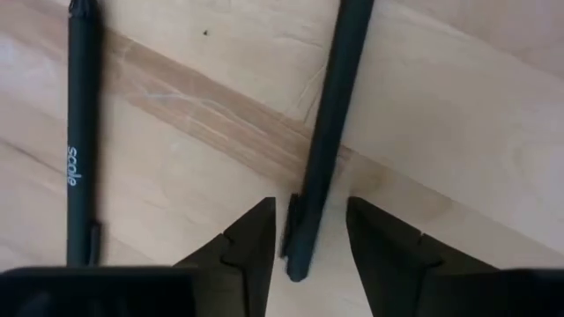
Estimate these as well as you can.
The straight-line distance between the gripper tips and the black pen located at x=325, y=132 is 3.1 cm.
